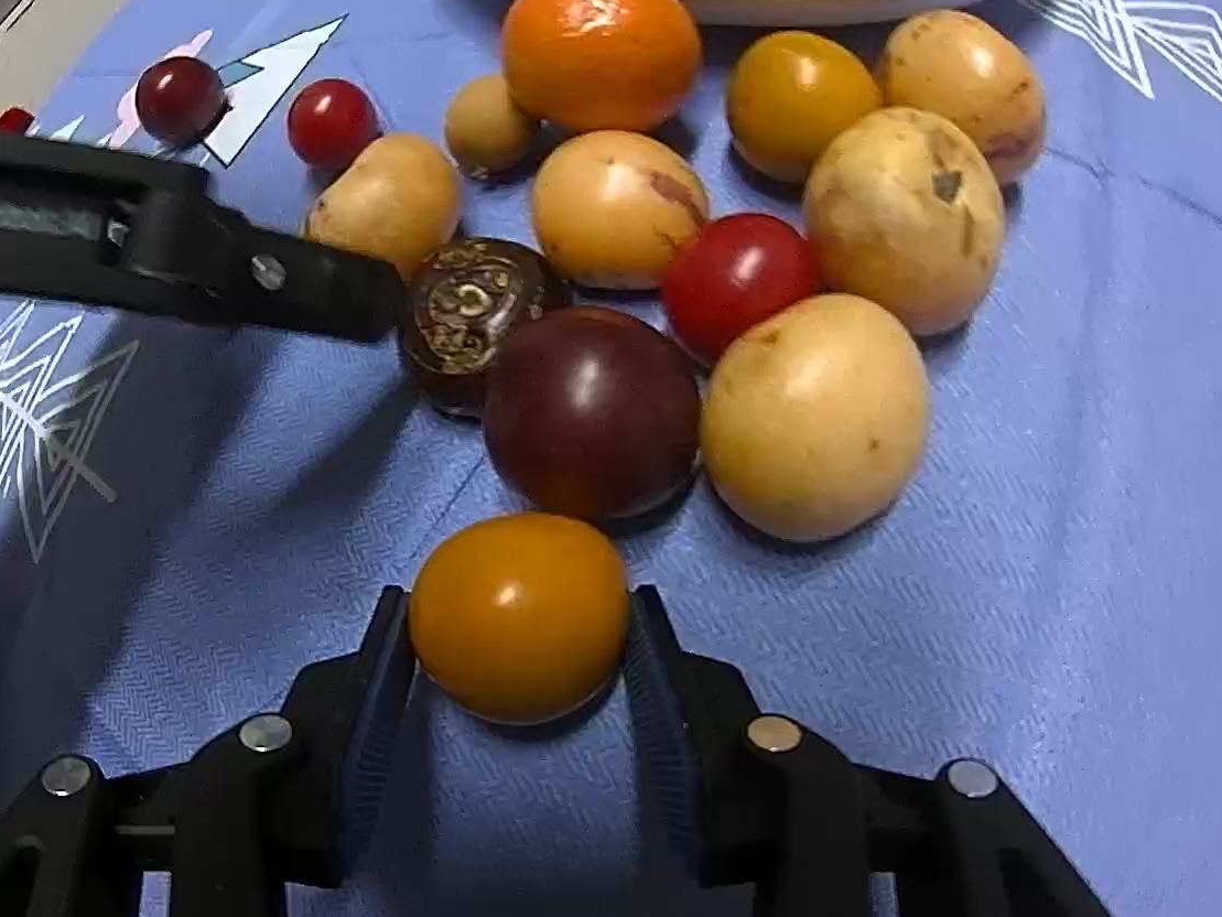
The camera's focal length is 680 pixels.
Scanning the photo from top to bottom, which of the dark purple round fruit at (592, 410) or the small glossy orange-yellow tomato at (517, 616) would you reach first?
the dark purple round fruit
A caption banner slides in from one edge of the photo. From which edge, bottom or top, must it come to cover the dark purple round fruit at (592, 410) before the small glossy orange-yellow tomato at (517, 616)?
top
